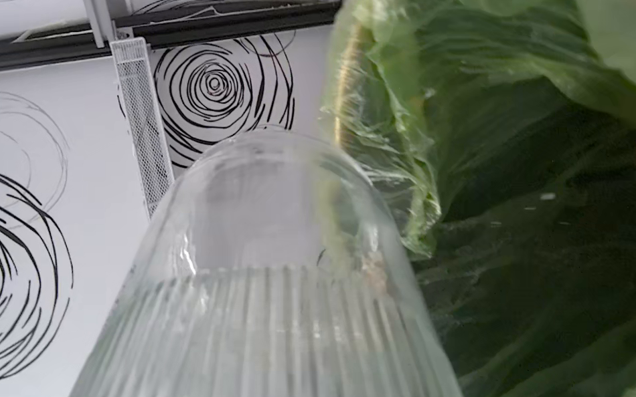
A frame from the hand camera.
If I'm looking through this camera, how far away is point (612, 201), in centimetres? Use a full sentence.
Looking through the camera, point (612, 201) is about 35.0 centimetres away.
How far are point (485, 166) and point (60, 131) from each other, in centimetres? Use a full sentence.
The distance from point (485, 166) to point (60, 131) is 65.1 centimetres.
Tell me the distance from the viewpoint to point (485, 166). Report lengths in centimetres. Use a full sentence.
Point (485, 166) sits 31.7 centimetres from the camera.
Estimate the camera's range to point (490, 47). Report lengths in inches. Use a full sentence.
Point (490, 47) lies at roughly 11.4 inches from the camera.
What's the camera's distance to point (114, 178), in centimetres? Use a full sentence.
In this image, the depth of point (114, 178) is roughly 70.5 centimetres.
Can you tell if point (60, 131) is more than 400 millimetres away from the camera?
Yes.
